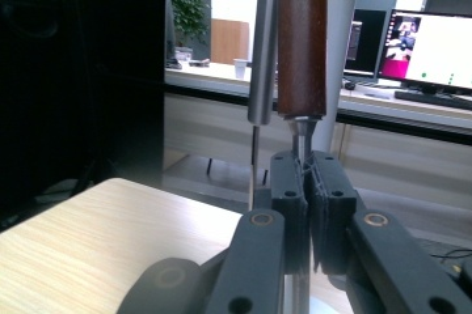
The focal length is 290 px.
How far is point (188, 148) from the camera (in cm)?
178.0
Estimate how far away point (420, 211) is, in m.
1.778
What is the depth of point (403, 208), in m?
1.777
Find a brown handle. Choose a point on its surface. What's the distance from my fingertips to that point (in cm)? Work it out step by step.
Where the fingertips would meet: at (298, 172), depth: about 11.2 cm
Brown handle: at (306, 58), depth: about 9.8 cm
Ahead = object depth - fingertip depth = 9.8 - 11.2 = -1.4 cm
Right of the fingertips: about 0.2 cm
Down from the fingertips: about -4.0 cm
Total distance = sqrt(ahead^2 + right^2 + down^2) = sqrt((-1.4)^2 + 0.2^2 + (-4.0)^2) = 4.2 cm
